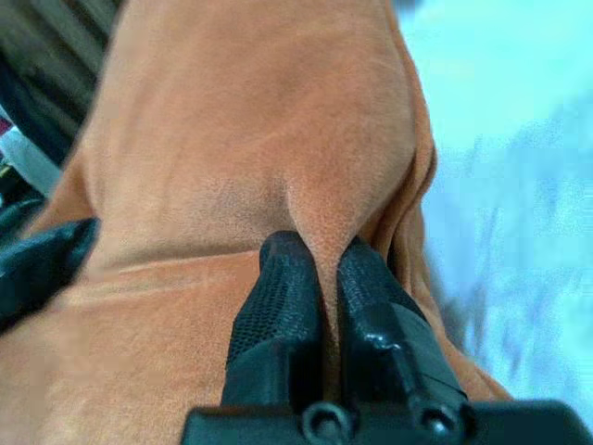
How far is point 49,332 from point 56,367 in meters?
0.020

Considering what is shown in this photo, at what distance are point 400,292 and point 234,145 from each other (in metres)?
0.070

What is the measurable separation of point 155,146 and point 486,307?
233mm

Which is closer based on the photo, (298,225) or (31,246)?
(298,225)

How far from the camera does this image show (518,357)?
22.0cm

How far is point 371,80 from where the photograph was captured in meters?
0.100

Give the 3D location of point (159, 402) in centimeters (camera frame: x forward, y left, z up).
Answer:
(9.7, 3.5, -4.8)

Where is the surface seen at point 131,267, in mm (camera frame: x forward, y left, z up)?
(142, 62, -18)

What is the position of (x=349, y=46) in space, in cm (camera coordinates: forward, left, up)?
(10.8, -1.6, 5.0)

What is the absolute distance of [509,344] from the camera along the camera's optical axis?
0.227 metres

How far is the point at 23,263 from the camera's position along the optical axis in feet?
0.476

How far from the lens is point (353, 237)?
0.082 metres

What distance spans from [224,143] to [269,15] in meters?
0.051

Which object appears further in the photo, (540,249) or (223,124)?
(540,249)

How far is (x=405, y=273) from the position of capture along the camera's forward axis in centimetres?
9.6

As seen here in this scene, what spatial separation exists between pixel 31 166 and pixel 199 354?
104.6 cm

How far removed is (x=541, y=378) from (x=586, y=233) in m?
0.140

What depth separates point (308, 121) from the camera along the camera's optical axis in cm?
10.0

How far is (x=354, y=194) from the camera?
0.083 meters

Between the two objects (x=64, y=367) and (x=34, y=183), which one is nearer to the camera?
(x=64, y=367)

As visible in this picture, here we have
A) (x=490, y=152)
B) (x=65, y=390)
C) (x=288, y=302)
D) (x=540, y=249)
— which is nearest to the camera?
(x=288, y=302)

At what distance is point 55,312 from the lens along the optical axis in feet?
0.480

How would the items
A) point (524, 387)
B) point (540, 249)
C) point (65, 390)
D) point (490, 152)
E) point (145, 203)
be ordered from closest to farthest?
point (65, 390)
point (145, 203)
point (524, 387)
point (540, 249)
point (490, 152)
